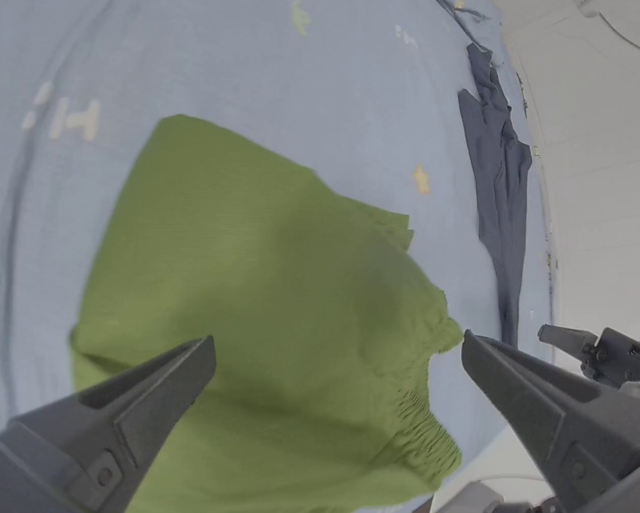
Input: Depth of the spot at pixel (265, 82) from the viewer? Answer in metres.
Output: The depth is 0.185 m.
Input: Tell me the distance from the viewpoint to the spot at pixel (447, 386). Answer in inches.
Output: The depth is 12.2 in.
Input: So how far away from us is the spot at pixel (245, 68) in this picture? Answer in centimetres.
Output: Maybe 17.5 cm.
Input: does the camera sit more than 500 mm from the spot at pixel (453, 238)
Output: no
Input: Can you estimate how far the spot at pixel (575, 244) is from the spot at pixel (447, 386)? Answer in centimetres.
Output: It comes to 70.5 cm.
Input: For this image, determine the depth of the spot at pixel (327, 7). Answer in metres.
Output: About 0.223 m from the camera.
